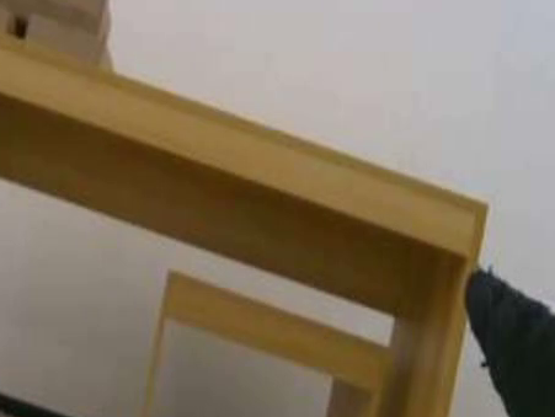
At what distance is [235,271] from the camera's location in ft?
6.548

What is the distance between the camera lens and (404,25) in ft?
7.043

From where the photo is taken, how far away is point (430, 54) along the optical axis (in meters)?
2.155

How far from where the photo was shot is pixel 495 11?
221.0 centimetres

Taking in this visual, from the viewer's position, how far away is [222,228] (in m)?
1.675

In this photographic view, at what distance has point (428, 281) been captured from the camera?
1.601m

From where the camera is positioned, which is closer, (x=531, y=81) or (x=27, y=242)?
(x=27, y=242)

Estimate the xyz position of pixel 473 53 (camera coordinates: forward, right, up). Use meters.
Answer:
(2.184, 0.637, 0.381)

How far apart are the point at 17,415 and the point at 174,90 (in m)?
0.951

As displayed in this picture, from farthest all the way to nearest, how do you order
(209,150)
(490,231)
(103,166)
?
(490,231)
(103,166)
(209,150)

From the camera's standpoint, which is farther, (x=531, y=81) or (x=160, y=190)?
(x=531, y=81)

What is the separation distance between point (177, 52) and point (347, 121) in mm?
592

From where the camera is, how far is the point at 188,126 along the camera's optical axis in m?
1.368

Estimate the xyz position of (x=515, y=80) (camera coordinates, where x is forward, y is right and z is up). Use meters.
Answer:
(2.204, 0.779, 0.313)

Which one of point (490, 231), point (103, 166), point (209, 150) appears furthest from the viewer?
point (490, 231)

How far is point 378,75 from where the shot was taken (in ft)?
6.945

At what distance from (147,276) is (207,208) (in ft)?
1.284

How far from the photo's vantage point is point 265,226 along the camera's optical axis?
1.683m

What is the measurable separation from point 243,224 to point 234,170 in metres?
0.318

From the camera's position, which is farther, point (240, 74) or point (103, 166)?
point (240, 74)

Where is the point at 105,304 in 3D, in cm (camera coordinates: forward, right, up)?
(188.8, -57.1, -23.6)

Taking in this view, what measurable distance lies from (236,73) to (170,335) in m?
0.690

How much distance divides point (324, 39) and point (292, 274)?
67.8cm
